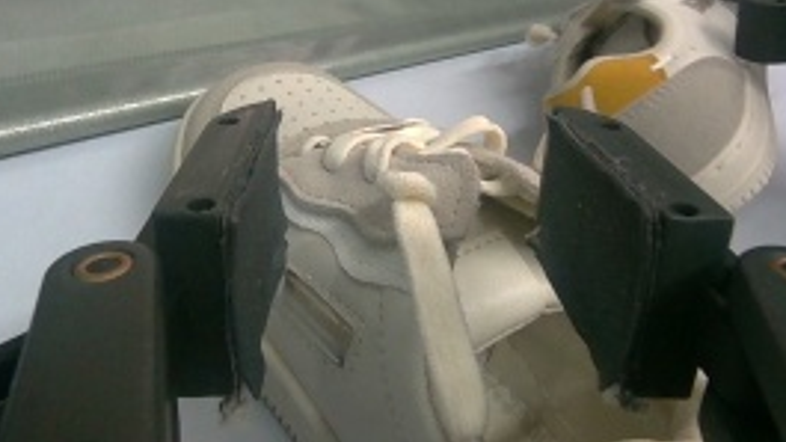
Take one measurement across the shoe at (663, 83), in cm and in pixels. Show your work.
Real size ≈ 8.7 cm
Edge pixels: (596, 1), (753, 194)
Size in pixels = √((753 - 596)² + (194 - 1)²) = 249 px
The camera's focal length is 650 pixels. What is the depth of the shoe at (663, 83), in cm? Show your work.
Distance from the camera = focal length · real size / size in pixels = 650 · 8.7 / 249 = 22.7 cm
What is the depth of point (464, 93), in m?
0.278
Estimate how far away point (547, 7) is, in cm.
35.6
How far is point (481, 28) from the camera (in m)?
0.315
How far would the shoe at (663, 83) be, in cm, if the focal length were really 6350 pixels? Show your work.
Distance from the camera = focal length · real size / size in pixels = 6350 · 8.7 / 249 = 221.9 cm
